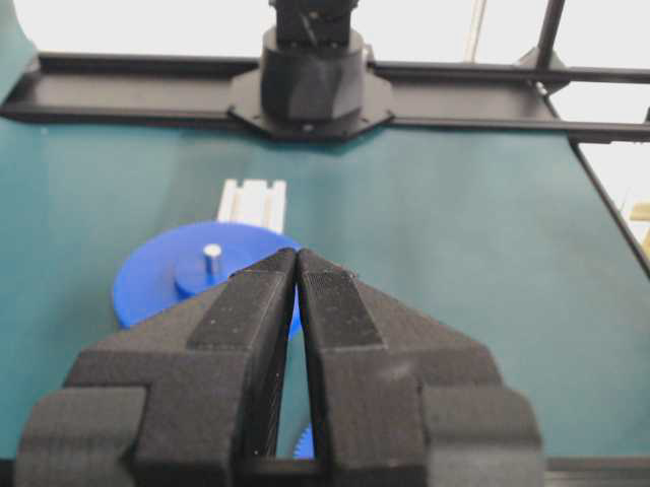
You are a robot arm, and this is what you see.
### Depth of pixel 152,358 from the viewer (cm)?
9.1 cm

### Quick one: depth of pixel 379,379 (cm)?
8.8 cm

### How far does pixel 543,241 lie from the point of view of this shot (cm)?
64.2 cm

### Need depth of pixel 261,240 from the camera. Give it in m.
0.514 m

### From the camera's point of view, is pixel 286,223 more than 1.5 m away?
no

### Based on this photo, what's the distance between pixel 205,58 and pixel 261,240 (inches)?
21.0 in

